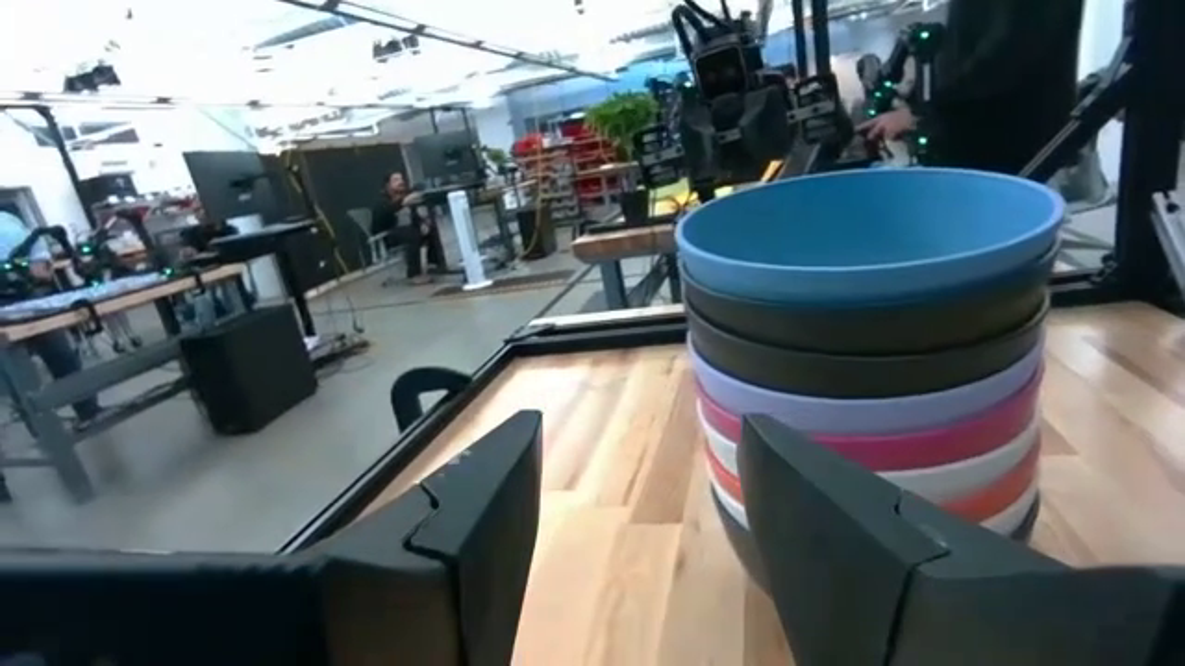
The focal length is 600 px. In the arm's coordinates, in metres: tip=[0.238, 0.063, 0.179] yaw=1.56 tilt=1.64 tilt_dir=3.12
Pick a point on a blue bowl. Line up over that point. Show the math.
Blue bowl: at (867, 234)
Spot straight below the gripper: below the picture
Offset right in the picture: about 0.133 m
Offset up in the picture: about 0.218 m
Picture right, in the arm's axes = (cos(yaw), sin(yaw)) = (cos(1.56), sin(1.56)) = (0.011, 1.000)
Picture up, in the arm's axes = (-sin(yaw), cos(yaw)) = (-1.000, 0.011)
Move = offset right * picture right + offset up * picture up = 0.133 * (0.011, 1.000) + 0.218 * (-1.000, 0.011) = (-0.217, 0.135) m
New position = tip + move = (0.238, 0.063) + (-0.217, 0.135) = (0.021, 0.198) m
Distance to move = sqrt((-0.217)^2 + 0.135^2) = 0.256 m
Lined up already (within 0.02 m)? 0.256 >= 0.02, so no
